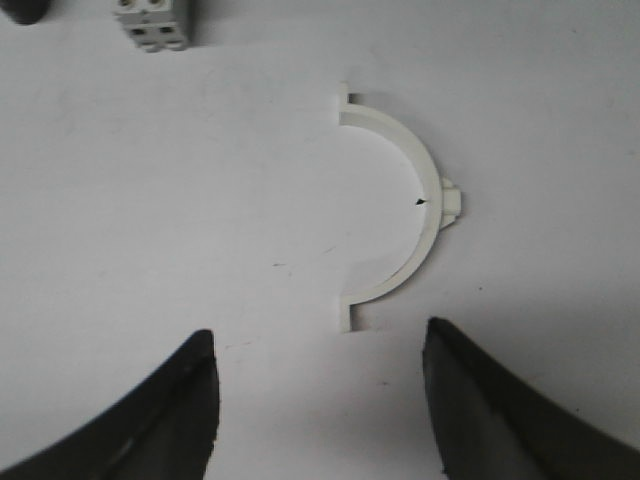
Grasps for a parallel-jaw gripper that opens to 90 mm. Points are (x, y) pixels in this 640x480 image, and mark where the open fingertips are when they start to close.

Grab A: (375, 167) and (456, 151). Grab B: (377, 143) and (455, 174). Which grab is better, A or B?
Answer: A

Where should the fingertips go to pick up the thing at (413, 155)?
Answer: [[394, 171], [440, 153]]

